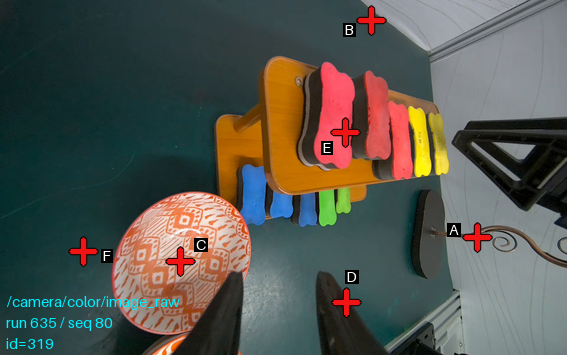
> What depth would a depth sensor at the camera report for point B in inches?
18.8
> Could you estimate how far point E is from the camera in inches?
5.8
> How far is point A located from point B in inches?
25.0
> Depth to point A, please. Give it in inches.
22.6
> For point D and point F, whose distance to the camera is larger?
point F
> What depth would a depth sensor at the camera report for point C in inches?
8.5
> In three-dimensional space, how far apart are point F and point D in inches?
9.4
